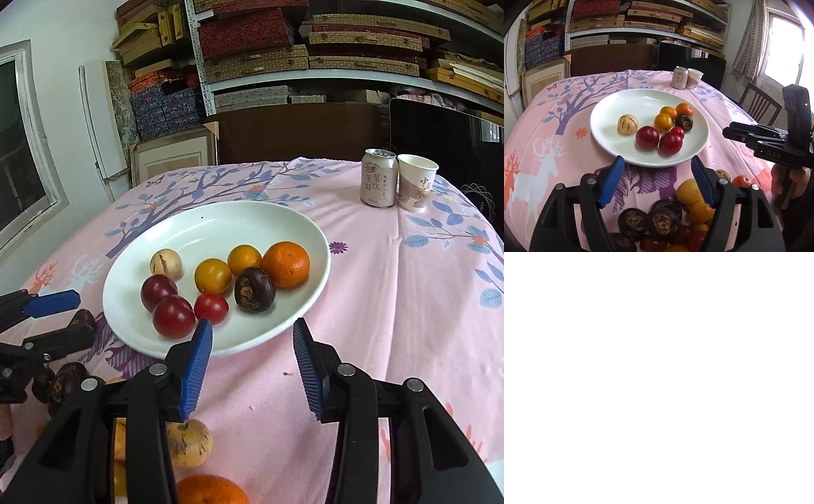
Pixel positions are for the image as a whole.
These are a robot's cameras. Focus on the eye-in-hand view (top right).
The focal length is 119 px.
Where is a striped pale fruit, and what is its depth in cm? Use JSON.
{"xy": [627, 124], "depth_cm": 21.3}
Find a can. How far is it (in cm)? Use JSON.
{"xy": [679, 77], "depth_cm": 45.1}
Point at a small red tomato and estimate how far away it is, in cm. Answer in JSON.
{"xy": [678, 132], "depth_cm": 21.8}
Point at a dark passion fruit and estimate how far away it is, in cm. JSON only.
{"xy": [683, 122], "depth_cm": 24.9}
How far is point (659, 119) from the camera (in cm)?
23.4
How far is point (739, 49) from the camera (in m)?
1.043
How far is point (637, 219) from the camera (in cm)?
11.0
